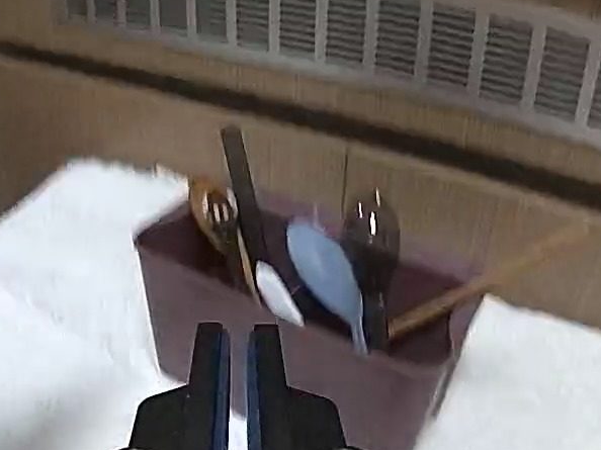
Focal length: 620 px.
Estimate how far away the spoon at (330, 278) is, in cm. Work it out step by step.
Actual span ≈ 7.0 cm
Opposite edges: (293, 222), (362, 325)
Span in the image = √((362 - 293)² + (325 - 222)²) = 124 px
Depth = focal length × actual span / span in the image = 620 × 7.0 / 124 = 35.0 cm
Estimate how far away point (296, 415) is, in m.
0.100
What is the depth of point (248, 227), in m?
0.380
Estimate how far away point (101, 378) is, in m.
0.392
